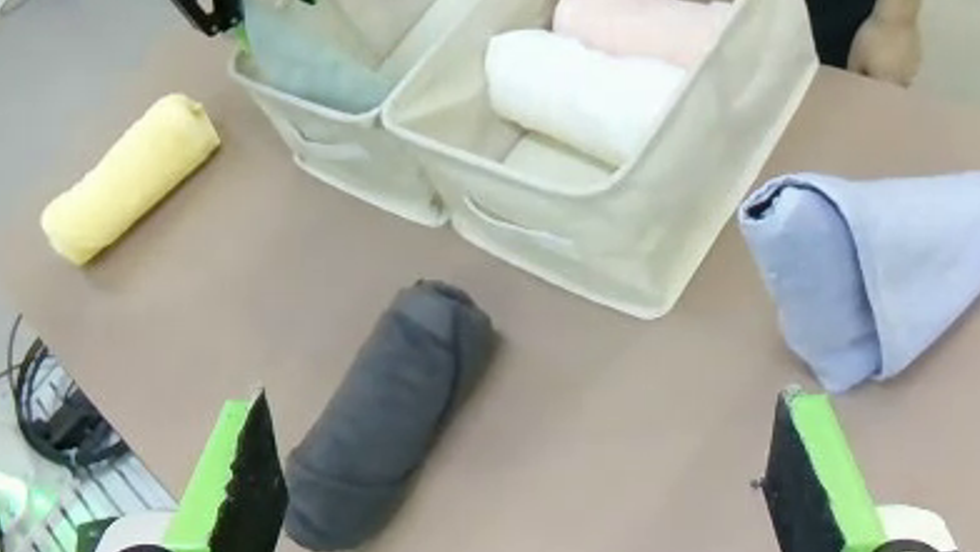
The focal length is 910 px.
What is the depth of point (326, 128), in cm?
74.7
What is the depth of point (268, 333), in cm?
77.3
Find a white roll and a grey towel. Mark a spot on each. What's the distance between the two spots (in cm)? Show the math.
White roll: pixel (596, 101), depth ≈ 66.3 cm
Grey towel: pixel (423, 355), depth ≈ 61.7 cm
Gap in the image plane ≈ 21.7 cm
Depth gap = 66.3 − 61.7 = 4.6 cm
Distance = √(gap in the image plane² + depth gap²) = √(21.7² + 4.6²) = 22.2 cm
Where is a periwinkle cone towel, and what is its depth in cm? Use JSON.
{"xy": [873, 263], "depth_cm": 47.0}
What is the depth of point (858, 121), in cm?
68.0
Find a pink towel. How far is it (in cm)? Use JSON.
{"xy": [631, 18], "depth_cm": 73.6}
